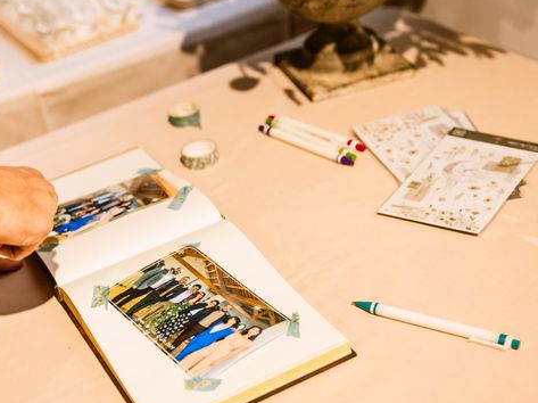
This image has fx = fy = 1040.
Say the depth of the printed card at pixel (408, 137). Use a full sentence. The camera sees the printed card at pixel (408, 137) at a depth of 106.0 centimeters.
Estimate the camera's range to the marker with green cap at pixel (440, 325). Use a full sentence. The marker with green cap at pixel (440, 325) appears at a camera distance of 84.0 centimeters.
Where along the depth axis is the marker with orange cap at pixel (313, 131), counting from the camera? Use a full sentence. The camera sees the marker with orange cap at pixel (313, 131) at a depth of 108.1 centimeters.
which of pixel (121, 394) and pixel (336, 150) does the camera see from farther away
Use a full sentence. Of the two, pixel (121, 394) and pixel (336, 150), the farther is pixel (336, 150).
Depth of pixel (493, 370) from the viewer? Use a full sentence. From where the picture was taken, pixel (493, 370) is about 80.8 centimeters away.
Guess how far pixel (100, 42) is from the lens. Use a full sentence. Pixel (100, 42) appears at a camera distance of 144.8 centimeters.
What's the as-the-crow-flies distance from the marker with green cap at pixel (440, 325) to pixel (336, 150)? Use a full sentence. Pixel (336, 150) lies at a distance from the marker with green cap at pixel (440, 325) of about 26.8 centimeters.
